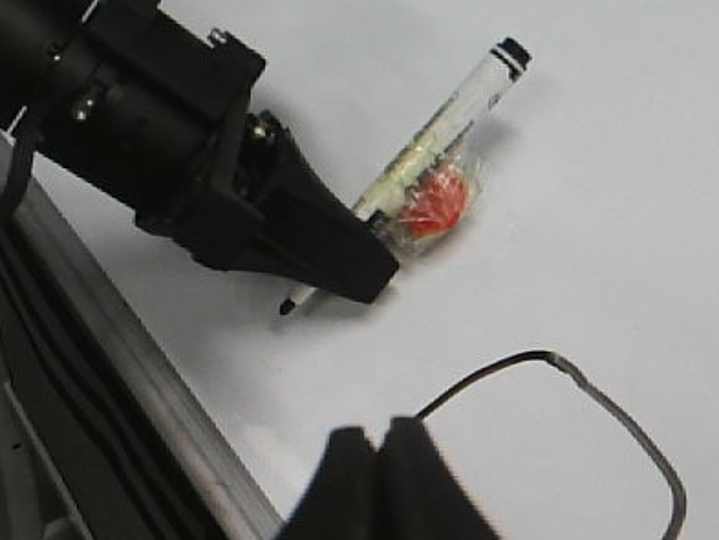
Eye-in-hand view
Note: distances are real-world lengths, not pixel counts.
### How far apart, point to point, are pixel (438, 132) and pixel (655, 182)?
8.5 centimeters.

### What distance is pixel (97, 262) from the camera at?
43.7 centimeters.

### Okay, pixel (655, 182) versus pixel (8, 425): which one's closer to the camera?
Pixel (655, 182).

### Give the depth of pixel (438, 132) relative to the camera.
34.9 centimeters.

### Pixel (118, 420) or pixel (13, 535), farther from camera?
Pixel (13, 535).

